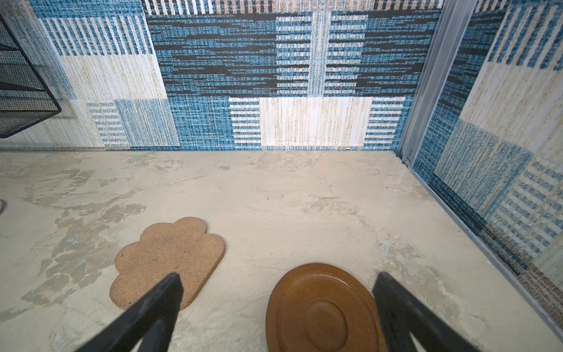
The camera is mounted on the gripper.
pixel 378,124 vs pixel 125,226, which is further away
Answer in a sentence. When pixel 378,124 and pixel 125,226 are compared by camera distance, the farther is pixel 378,124.
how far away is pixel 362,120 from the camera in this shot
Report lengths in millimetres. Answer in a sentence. Pixel 362,120 lies at roughly 466 mm from the camera.
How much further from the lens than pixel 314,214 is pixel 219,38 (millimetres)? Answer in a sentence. The front-to-back separation from pixel 314,214 back to pixel 219,38 is 92 mm.
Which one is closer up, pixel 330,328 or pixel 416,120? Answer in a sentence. Pixel 330,328 and pixel 416,120 differ in depth, and the closer of them is pixel 330,328.
